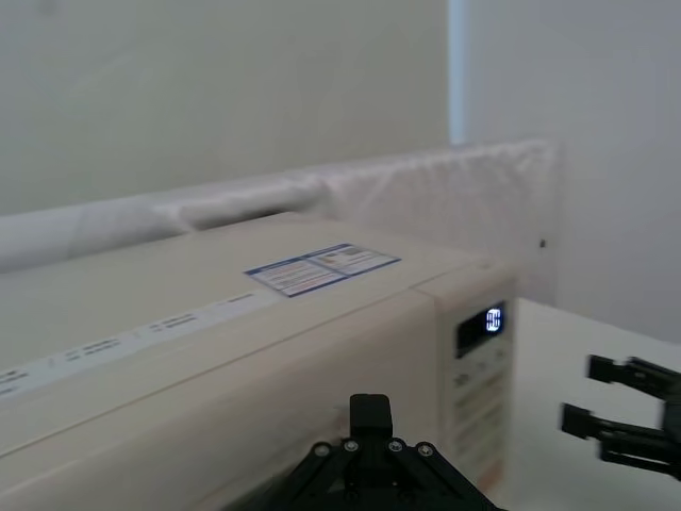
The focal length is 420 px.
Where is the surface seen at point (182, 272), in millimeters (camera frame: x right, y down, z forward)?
(-119, 12, 311)

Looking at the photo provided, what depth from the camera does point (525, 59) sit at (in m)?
0.805

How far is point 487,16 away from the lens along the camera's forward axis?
0.828 meters

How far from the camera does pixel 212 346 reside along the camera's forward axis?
0.199 metres

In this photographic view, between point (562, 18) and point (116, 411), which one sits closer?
point (116, 411)

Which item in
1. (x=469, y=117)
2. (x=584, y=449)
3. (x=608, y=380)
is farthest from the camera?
(x=469, y=117)

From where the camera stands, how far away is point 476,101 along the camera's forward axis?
889 mm

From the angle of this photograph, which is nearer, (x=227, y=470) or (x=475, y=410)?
(x=227, y=470)

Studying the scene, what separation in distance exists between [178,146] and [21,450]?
0.468m

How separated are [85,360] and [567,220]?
0.864 m

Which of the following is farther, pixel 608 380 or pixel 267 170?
pixel 267 170

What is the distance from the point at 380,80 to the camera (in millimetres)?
752

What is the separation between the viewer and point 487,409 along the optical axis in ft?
0.950

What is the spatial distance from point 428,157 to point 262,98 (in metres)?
0.262

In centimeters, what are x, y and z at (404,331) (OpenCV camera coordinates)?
(3.2, 4.0, 22.4)

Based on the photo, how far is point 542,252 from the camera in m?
0.858

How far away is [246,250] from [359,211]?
0.782ft

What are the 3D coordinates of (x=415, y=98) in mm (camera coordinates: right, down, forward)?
(139, -306, 818)

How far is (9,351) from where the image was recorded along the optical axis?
0.206 m

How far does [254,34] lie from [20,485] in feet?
1.948

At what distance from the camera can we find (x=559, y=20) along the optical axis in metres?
0.751

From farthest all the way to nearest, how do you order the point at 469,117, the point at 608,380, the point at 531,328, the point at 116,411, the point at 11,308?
the point at 469,117
the point at 531,328
the point at 608,380
the point at 11,308
the point at 116,411

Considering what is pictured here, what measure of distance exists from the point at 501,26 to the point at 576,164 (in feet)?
1.004
